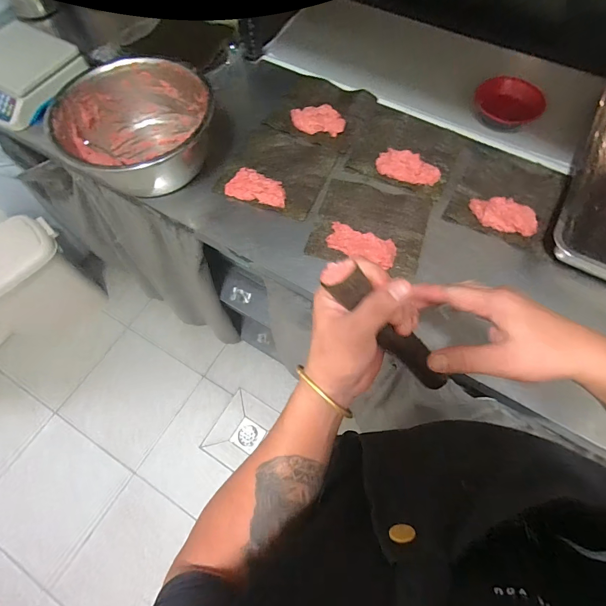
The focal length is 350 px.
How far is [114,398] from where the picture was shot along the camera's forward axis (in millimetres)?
1348

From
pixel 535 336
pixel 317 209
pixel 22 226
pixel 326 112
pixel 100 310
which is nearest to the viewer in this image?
pixel 535 336

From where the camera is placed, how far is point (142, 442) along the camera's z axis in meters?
1.273

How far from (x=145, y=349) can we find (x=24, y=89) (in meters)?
0.938

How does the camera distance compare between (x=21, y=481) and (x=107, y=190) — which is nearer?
(x=107, y=190)

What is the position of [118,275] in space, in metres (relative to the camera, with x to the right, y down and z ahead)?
(-0.765, -0.113, 1.469)

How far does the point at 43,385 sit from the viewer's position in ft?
4.427

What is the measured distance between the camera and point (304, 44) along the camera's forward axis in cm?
92.5

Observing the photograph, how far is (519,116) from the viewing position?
72.9cm

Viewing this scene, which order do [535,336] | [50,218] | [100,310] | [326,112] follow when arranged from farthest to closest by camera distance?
[100,310] > [50,218] > [326,112] > [535,336]

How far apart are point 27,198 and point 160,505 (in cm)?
113.4

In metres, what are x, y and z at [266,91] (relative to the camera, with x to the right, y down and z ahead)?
(-0.086, -0.498, 0.834)

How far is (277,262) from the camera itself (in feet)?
2.075

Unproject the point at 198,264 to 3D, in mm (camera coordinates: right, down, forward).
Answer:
(-242, -88, 819)

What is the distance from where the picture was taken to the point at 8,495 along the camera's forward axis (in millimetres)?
1202

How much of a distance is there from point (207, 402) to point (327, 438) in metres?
1.088

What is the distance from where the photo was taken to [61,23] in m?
0.990

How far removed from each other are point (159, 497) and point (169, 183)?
105.7cm

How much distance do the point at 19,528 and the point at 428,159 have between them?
163.3 cm

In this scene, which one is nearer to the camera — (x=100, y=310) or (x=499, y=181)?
(x=499, y=181)

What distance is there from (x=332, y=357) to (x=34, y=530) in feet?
4.737

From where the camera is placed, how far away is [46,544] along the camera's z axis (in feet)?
3.778

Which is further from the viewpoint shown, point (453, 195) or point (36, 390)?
point (36, 390)
